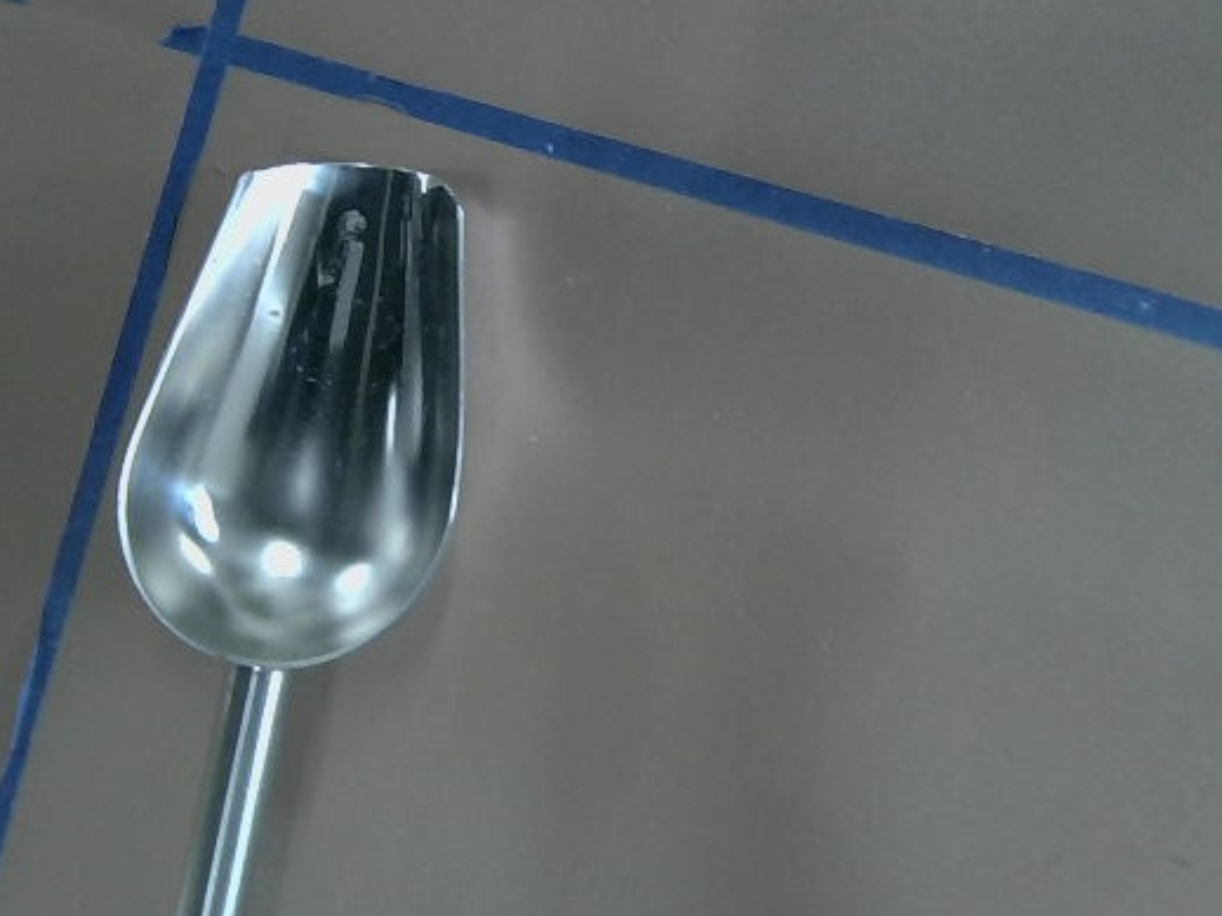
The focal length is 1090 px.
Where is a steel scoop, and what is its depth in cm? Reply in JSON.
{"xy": [290, 469], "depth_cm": 31.4}
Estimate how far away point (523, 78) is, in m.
0.33
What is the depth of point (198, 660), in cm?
35.1
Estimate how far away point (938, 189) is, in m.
0.30
